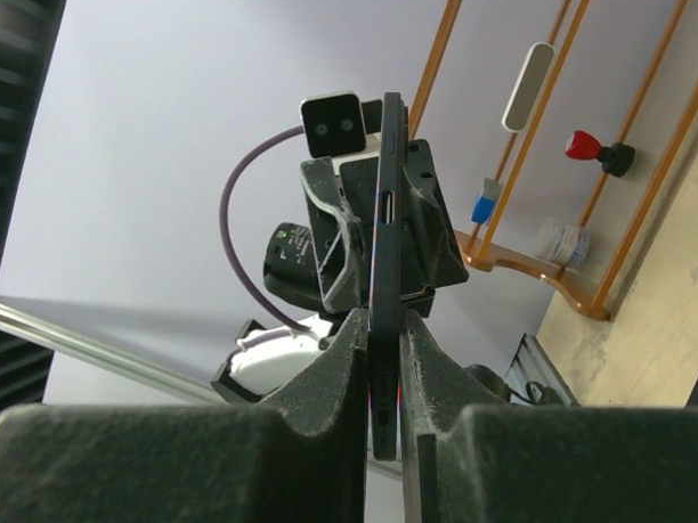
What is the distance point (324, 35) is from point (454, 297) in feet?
1.512

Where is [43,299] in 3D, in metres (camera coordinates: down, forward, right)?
(0.070, 0.952, -0.558)

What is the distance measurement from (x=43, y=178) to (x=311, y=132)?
0.758m

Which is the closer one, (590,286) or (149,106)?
(590,286)

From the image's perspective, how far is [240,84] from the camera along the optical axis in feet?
2.655

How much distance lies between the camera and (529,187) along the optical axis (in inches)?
29.10

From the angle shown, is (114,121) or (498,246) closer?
(498,246)

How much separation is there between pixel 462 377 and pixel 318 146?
276 mm

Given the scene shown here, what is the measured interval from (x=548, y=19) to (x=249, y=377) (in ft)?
2.102

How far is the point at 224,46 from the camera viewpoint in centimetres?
80.2

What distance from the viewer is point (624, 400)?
444 millimetres

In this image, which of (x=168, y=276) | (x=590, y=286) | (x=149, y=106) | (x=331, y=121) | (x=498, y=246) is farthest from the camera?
(x=168, y=276)

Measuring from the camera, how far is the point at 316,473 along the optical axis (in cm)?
4.5

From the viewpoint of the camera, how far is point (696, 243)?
0.415m

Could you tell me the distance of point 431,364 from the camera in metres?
0.098

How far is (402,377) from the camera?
3.59 inches

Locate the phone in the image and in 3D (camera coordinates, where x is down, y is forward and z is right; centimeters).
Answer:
[390,248], at (-0.3, 13.7, 1.2)

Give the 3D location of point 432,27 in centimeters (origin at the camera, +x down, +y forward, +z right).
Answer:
(-35.0, 73.4, 12.6)
